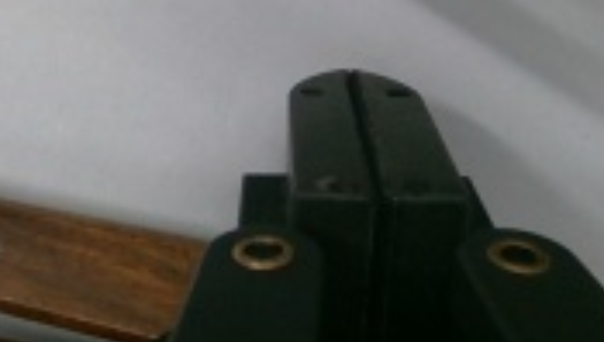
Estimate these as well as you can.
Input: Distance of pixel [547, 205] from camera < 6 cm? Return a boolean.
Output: false
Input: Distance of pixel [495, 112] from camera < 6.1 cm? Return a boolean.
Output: false
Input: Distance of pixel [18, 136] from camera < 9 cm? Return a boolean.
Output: false
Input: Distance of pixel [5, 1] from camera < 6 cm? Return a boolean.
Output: false
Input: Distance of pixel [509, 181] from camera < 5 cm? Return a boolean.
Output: false
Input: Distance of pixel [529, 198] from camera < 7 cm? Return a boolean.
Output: false
